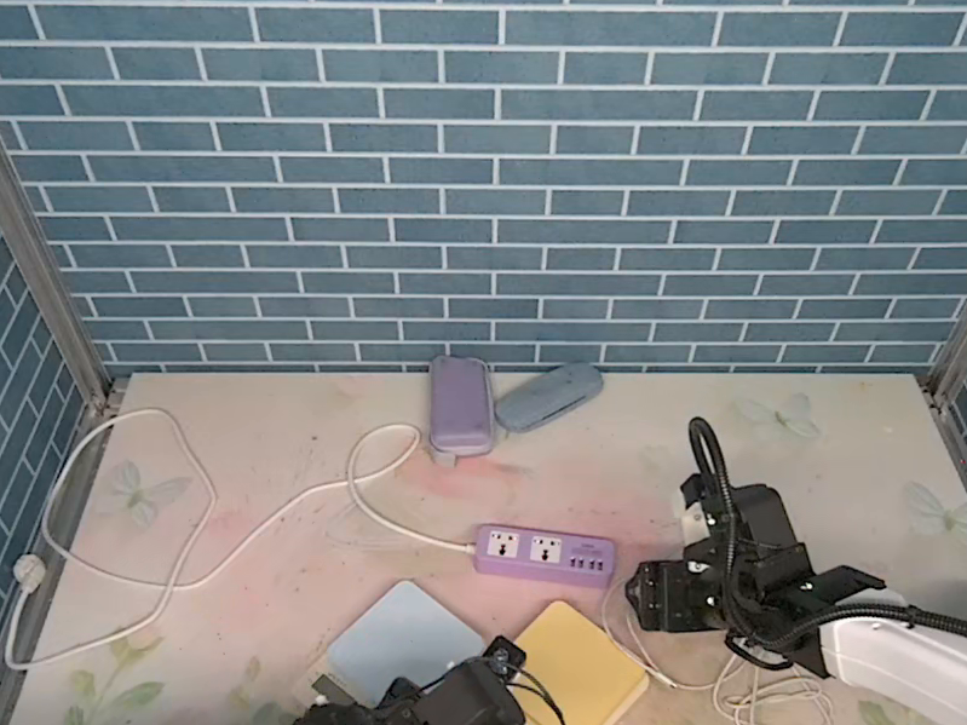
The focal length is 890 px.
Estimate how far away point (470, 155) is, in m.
1.005
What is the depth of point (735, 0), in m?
0.875
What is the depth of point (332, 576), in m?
1.041
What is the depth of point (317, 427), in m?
1.186
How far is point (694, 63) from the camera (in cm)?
92.3
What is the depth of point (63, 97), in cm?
95.1
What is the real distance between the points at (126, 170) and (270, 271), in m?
0.199
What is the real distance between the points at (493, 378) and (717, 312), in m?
0.313
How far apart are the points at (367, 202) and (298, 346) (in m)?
0.259
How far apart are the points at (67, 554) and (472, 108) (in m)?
0.694
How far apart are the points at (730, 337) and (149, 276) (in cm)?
77.1
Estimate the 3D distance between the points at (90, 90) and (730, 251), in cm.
75.3
